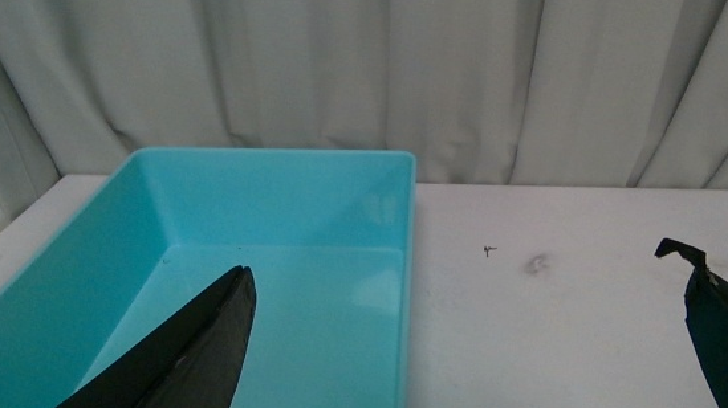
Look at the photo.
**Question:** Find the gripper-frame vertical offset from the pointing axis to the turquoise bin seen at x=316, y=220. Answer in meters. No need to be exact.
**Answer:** 0.22 down

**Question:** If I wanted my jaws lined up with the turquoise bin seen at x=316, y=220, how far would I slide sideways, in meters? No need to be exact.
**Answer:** 0.09 to the left

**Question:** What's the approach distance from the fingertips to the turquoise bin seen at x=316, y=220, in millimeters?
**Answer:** 310

